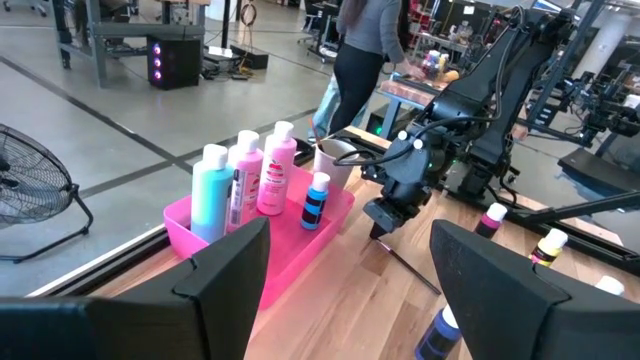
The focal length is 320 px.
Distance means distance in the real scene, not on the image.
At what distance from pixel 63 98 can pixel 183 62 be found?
1148mm

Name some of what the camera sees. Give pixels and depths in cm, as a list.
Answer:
- small blue bottle [317,201]: 52.9 cm

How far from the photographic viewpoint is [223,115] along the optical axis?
307.8cm

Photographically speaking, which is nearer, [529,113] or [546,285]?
[546,285]

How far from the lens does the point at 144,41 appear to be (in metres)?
3.568

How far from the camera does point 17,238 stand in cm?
140.3

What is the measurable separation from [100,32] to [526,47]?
11.338 ft

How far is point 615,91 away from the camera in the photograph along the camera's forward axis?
1488 millimetres

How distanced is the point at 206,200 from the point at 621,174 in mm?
2877

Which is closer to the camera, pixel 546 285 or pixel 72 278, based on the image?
pixel 546 285

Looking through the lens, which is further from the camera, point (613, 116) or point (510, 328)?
point (613, 116)

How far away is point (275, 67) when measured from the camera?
4.897 meters

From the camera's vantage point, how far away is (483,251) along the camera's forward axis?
8.0 centimetres

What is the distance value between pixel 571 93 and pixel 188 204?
240.6 centimetres

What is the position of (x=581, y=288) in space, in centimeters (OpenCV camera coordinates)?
(5.0, 2.1, 6.2)

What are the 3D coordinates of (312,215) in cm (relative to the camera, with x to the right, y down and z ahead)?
(-1.6, 5.5, 54.4)

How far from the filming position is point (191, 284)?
6.4cm

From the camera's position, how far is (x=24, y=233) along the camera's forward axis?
4.692ft
